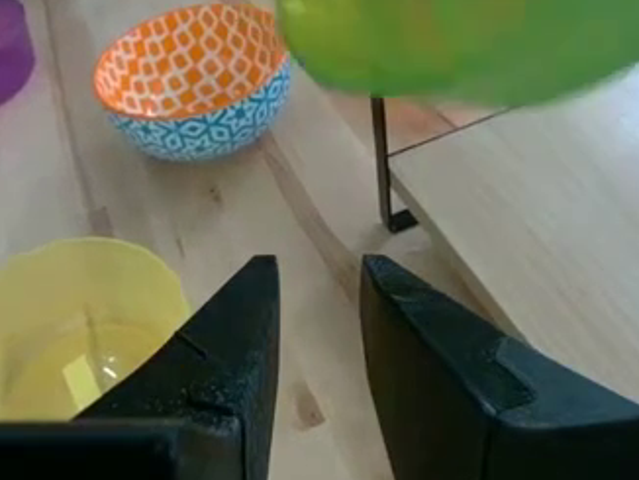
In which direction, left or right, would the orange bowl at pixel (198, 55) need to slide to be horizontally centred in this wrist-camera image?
right
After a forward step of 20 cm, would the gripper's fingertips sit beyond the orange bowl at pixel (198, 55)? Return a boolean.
False
